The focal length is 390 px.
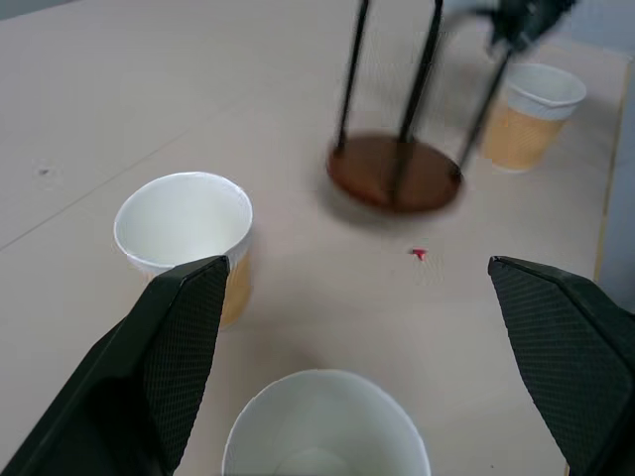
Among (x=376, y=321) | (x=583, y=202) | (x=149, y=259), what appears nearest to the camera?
(x=149, y=259)

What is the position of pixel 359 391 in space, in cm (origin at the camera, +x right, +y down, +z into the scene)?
(1.6, 6.0, 15.5)

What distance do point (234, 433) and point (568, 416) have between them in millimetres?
106

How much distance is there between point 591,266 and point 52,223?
445mm

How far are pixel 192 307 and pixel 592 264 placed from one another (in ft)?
1.124

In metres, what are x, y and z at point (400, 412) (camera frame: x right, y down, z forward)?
(0.031, 0.065, 0.147)

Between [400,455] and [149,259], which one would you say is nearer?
[400,455]

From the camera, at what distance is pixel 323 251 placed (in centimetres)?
31.1

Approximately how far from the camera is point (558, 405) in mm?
74

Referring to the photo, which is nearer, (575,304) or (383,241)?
(575,304)

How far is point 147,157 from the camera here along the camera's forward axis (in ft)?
1.251

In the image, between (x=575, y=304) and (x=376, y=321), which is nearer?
(x=575, y=304)

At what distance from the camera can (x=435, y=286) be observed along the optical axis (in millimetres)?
292

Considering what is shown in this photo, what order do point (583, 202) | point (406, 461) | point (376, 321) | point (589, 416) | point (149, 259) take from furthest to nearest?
point (583, 202)
point (376, 321)
point (149, 259)
point (406, 461)
point (589, 416)

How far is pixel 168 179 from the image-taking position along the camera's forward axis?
226 millimetres

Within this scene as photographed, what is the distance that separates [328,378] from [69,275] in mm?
236

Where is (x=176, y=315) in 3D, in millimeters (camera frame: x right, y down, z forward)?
(-25, 14, 70)

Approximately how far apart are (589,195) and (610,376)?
379 millimetres

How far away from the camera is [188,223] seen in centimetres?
24.1

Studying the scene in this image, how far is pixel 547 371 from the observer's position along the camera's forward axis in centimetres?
7.8

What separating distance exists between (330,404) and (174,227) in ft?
0.459

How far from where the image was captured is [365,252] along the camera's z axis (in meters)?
0.311

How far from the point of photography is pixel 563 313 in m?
0.072
